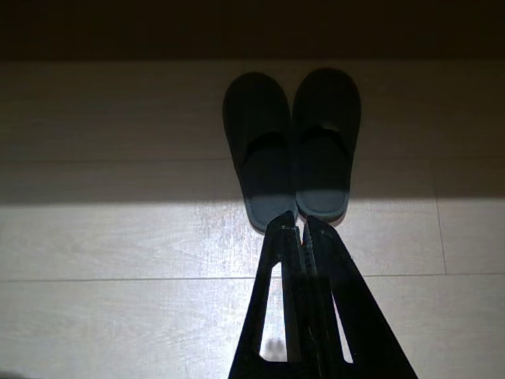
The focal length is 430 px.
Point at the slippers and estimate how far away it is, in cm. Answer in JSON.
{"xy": [292, 145], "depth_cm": 68.6}
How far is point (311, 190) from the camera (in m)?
0.657
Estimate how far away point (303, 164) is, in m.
0.673
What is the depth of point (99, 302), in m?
0.639
